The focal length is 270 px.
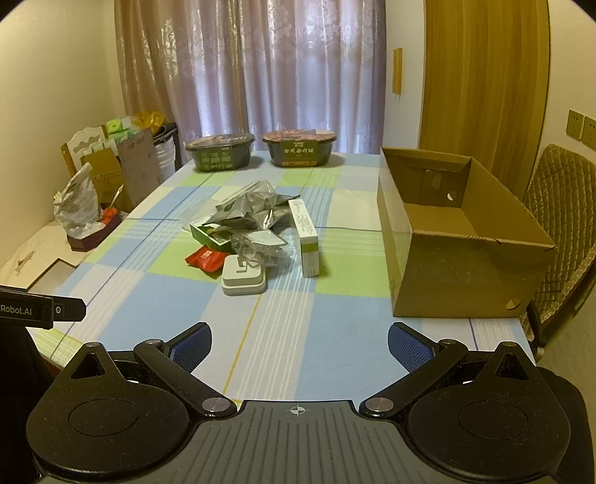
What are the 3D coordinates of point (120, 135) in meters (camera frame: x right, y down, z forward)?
(-0.896, -0.623, 1.114)

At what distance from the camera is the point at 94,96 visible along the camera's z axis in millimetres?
1369

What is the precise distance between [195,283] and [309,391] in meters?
0.242

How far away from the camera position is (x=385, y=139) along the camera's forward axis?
1.429m

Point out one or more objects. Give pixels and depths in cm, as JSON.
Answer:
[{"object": "box", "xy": [458, 238], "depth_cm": 25.7}]

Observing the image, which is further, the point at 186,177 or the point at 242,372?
the point at 186,177

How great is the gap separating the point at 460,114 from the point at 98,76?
7.408 ft

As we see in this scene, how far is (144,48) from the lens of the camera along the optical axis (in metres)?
1.320

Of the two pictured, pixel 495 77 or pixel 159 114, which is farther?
pixel 159 114

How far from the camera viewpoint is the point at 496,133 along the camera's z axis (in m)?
0.700

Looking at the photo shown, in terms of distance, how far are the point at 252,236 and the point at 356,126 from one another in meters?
1.435

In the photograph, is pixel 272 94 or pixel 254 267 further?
pixel 272 94

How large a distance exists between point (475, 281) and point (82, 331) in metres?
0.550

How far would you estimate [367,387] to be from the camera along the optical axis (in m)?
0.270

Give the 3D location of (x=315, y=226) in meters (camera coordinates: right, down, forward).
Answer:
(0.036, -0.059, 0.525)

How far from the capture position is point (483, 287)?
288 mm

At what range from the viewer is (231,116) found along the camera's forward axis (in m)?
1.564

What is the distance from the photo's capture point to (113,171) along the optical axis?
3.642ft
